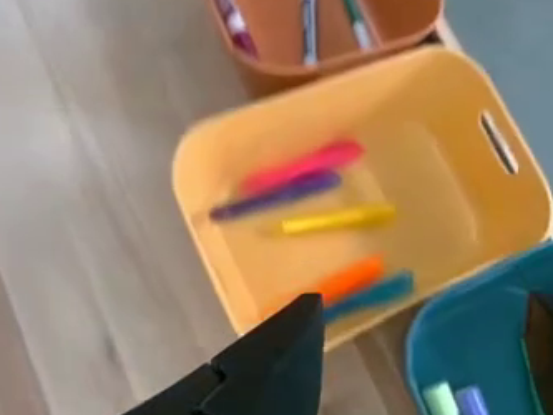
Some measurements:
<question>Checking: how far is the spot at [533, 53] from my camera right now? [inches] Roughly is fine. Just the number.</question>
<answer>57</answer>
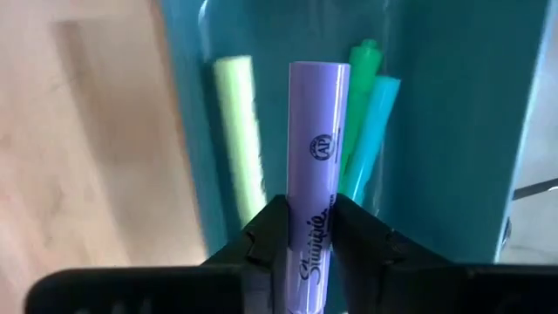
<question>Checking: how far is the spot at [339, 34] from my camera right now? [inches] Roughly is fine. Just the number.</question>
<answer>6</answer>
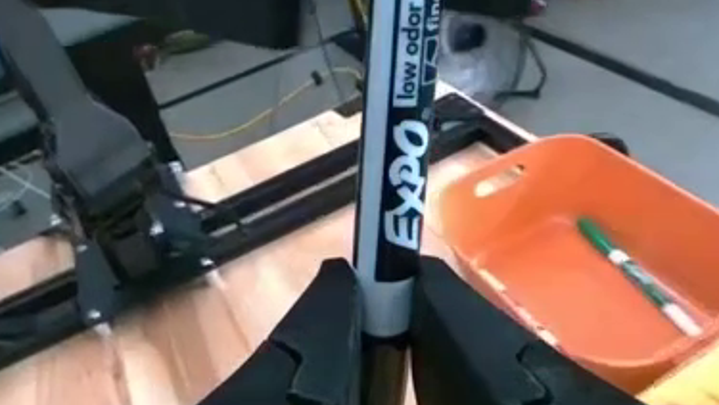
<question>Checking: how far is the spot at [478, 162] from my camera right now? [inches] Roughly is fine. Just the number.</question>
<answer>25</answer>
